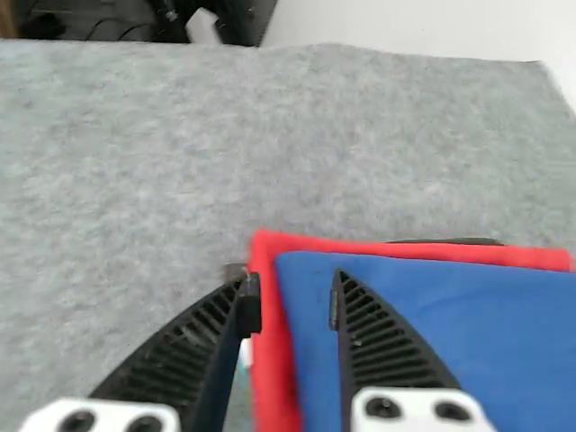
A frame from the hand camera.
From the viewpoint of this photo, the point at (339, 20) is 79.7 centimetres away.
The photo places the point at (410, 78) at a depth of 38.5 centimetres.
The distance from the camera to the point at (152, 103) comes out to 27.5 centimetres.
From the lens, the point at (481, 128) is about 38.7 centimetres away.
The point at (409, 27) is at a depth of 65.7 centimetres.
The distance from the camera to the point at (563, 394) is 16.4 centimetres.
Seen from the camera, the point at (541, 20) lies at a depth of 48.6 centimetres.
